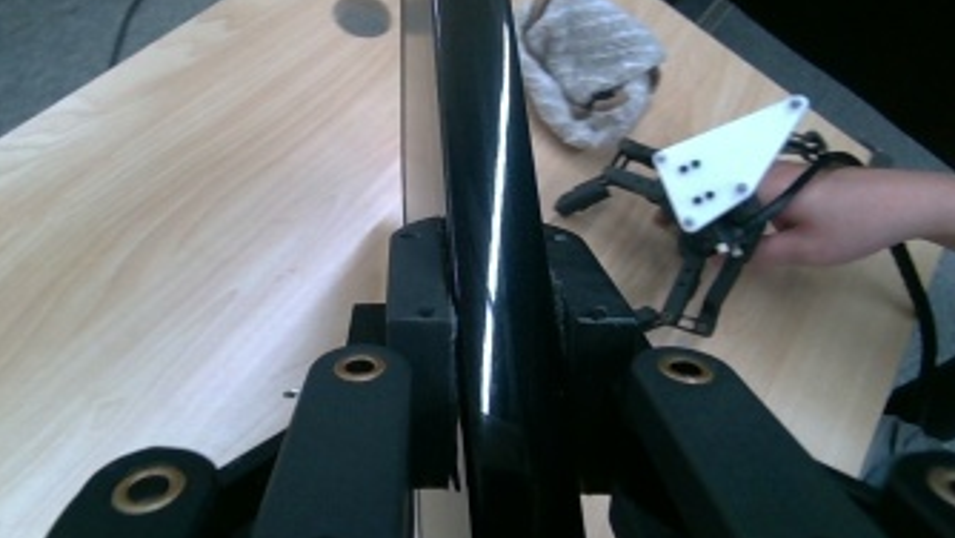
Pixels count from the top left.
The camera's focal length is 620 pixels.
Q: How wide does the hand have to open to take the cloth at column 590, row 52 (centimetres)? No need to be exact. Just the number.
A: 12
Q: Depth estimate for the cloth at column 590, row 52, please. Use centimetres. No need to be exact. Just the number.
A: 48
